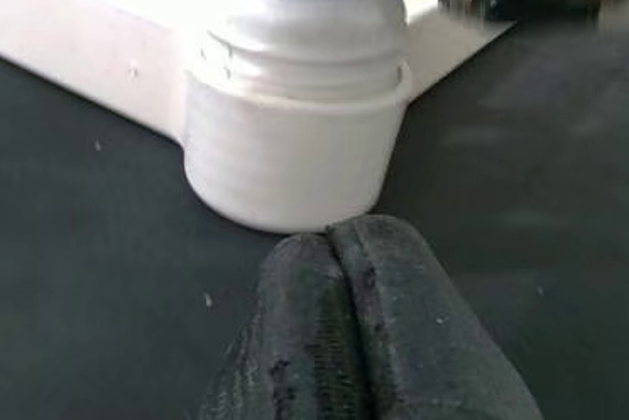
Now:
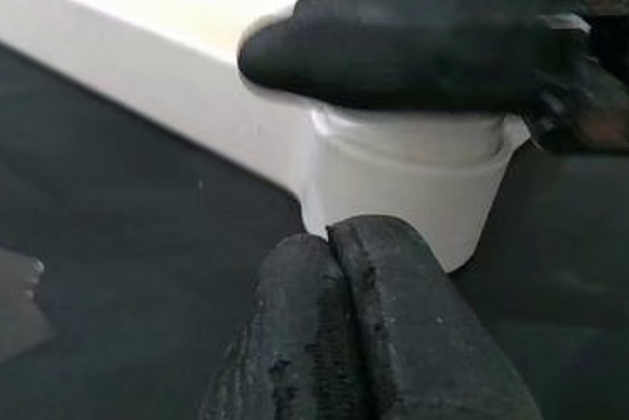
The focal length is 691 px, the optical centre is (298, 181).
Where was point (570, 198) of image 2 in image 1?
[502, 133]
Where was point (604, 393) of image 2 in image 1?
[547, 344]
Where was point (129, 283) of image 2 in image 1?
[6, 264]
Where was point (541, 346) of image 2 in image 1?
[479, 297]
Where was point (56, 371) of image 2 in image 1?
out of view
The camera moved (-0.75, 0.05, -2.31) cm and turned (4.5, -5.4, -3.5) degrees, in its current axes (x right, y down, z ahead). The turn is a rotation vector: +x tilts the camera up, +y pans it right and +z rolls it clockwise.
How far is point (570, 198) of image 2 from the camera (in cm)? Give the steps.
Same point in image 1: (502, 133)
Lens distortion: small
Corrected for the turn = (502, 133) rotated by (-4.5, 5.4, 3.5) degrees = (576, 202)
Parallax in x = 576 − 570 = 6 px, too small to triangulate
Depth by eye ≈ 25.8 cm
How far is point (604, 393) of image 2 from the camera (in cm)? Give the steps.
Same point in image 1: (547, 344)
Lens distortion: small
Corrected for the turn = (547, 344) rotated by (-4.5, 5.4, 3.5) degrees = (617, 428)
Parallax in y = 428 − 393 = 35 px
Pixels from centre = 428 − 181 = 247 px
Depth = (focal length × move down − pixels from centre × move ahead) ÷ parallax = (691 × 0.05 − 247 × (-2.31)) ÷ 35 = (34.55 − (-570.57)) ÷ 35 = 605.12 ÷ 35 = 17.3 cm
